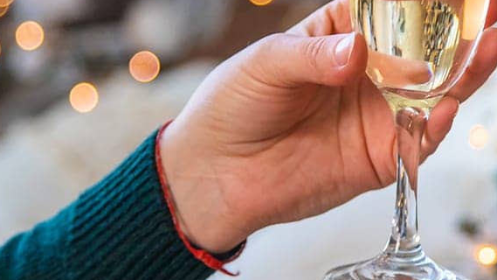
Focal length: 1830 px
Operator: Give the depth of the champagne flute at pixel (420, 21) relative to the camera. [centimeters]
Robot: 66.6
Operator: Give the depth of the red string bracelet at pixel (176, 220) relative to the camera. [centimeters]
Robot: 79.0
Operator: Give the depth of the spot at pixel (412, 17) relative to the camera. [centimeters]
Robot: 66.6
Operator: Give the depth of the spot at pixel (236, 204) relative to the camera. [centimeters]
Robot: 78.1
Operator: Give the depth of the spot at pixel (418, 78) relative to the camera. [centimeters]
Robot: 68.1
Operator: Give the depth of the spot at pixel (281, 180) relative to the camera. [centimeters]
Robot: 78.3
